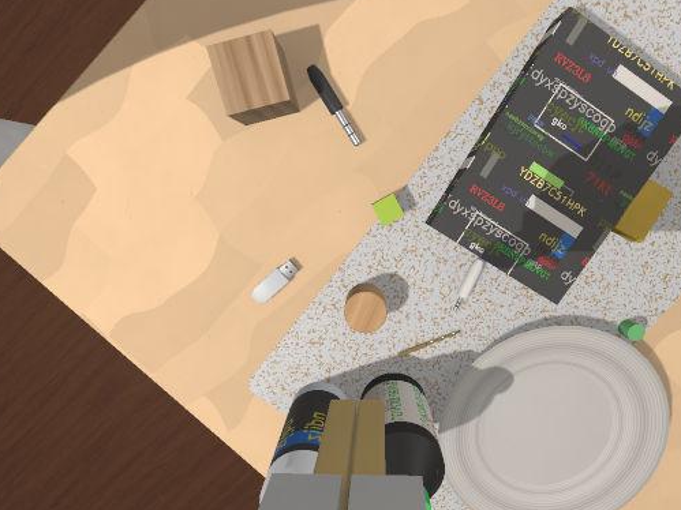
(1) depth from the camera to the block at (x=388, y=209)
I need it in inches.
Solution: Approx. 12.4 in
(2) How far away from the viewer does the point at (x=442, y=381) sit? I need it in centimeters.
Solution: Approx. 35.4 cm
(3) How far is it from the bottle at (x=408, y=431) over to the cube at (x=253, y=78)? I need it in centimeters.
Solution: Approx. 26.2 cm
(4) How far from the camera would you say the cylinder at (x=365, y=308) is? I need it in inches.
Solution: Approx. 12.4 in
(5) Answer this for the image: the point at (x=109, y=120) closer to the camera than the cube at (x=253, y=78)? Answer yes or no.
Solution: No
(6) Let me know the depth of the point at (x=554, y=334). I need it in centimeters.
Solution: Approx. 32.6 cm
